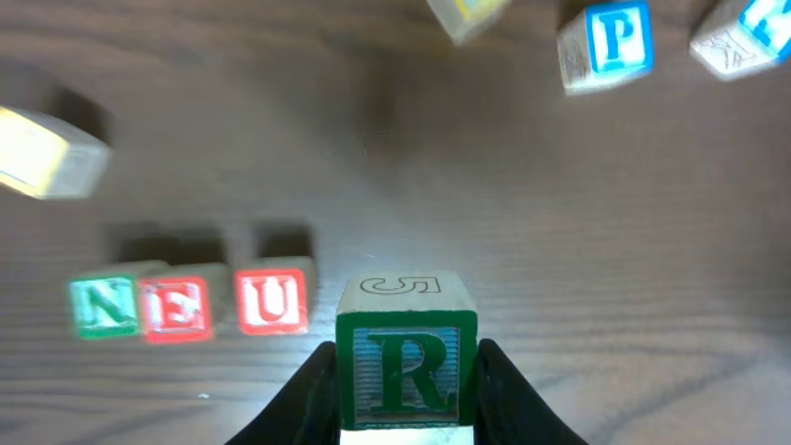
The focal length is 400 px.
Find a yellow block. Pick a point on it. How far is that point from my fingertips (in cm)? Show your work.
Where the fingertips would meet: at (394, 365), depth ~ 9.5 cm
Yellow block: at (33, 147), depth ~ 17.3 cm
Ahead = object depth - fingertip depth = 17.3 - 9.5 = 7.8 cm
Right of the fingertips ~ -15.7 cm
Down from the fingertips ~ -6.6 cm
Total distance = sqrt(ahead**2 + right**2 + down**2) = sqrt(7.8**2 + (-15.7)**2 + (-6.6)**2) = 18.7 cm
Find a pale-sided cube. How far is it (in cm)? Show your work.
Pixel: (408, 317)
Edge pixels: (338, 352), (476, 349)
Span in the image = sqrt((476 - 338)**2 + (352 - 349)**2) = 138 px
Actual span ~ 2.8 cm
Depth = focal length * actual span / span in the image = 400 * 2.8 / 138 = 8.1 cm
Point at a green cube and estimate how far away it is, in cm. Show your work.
Pixel: (105, 289)
Edge pixels: (116, 265), (123, 336)
Span in the image = sqrt((123 - 116)**2 + (336 - 265)**2) = 71 px
Actual span ~ 3.3 cm
Depth = focal length * actual span / span in the image = 400 * 3.3 / 71 = 18.6 cm
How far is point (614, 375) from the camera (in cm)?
22.9
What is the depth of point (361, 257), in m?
0.215
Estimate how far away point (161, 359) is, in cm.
21.5
